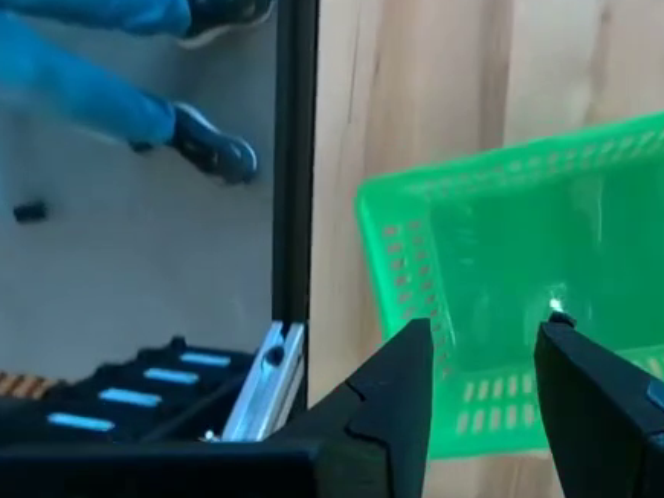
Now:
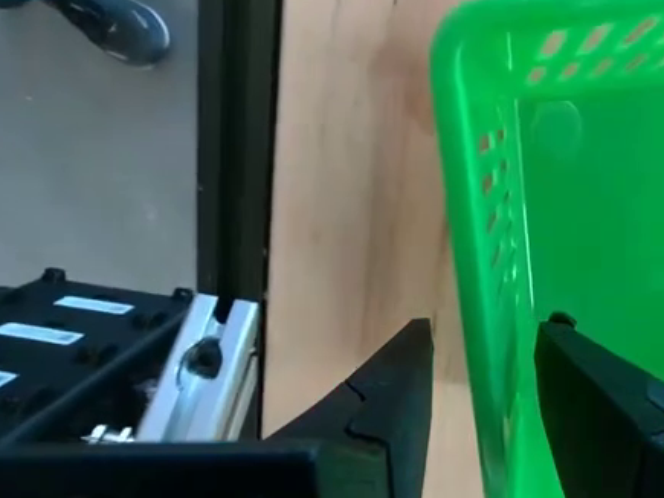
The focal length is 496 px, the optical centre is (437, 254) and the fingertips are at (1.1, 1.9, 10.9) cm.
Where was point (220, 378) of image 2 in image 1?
[281, 367]
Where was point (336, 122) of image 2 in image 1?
[343, 222]
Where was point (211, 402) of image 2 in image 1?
[275, 384]
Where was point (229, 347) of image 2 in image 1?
[288, 349]
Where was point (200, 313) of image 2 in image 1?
[273, 332]
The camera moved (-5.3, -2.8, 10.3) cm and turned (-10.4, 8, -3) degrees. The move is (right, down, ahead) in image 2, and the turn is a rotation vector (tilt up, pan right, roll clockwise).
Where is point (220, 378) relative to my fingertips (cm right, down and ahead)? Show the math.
In image 1: (281, 367)
Lens distortion: small
With the camera's turn undone = (281, 367) rotated by (10.4, -8, 3) degrees = (202, 268)
Disparity in y = 268 - 378 = -110 px
Pixels from centre = 268 - 254 = 14 px
Depth = (focal length * move down - pixels from centre * move ahead) / disparity = (496 * (-2.8) - 14 * 10.3) / (-110) = (-1388.8 - 144.2) / (-110) = -1533 / (-110) = 13.9 cm
Right of the camera = (x - centre x) * depth / focal length = (220 - 437) * 13.9 / 496 = -6.1 cm
Down from the camera = (y - centre y) * depth / focal length = (378 - 254) * 13.9 / 496 = 3.5 cm
Offset = (right, down, depth) - fingertips = (-6.1, 3.5, 13.9) - (1.1, 1.9, 10.9) = (-7.2, 1.6, 3.0) cm
If I closed now, would that point be between the fingertips? no
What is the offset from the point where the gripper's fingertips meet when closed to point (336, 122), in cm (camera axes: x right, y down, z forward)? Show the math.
In image 1: (343, 222)
Lens distortion: small
With the camera's turn undone = (343, 222) rotated by (10.4, -8, 3) degrees = (269, 119)
Disparity in x = 269 - 336 = -67 px
Pixels from centre = 269 - 437 = -168 px
Depth = (focal length * move right - pixels from centre * move ahead) / disparity = (496 * (-5.3) - (-168) * 10.3) / (-67) = (-2628.8 - (-1730.4)) / (-67) = -898.4 / (-67) = 13.4 cm
Right of the camera = (x - centre x) * depth / focal length = (336 - 437) * 13.4 / 496 = -2.7 cm
Down from the camera = (y - centre y) * depth / focal length = (122 - 254) * 13.4 / 496 = -3.6 cm
Offset = (right, down, depth) - fingertips = (-2.7, -3.6, 13.4) - (1.1, 1.9, 10.9) = (-3.8, -5.5, 2.5) cm
If I closed now, would that point be between the fingertips? no
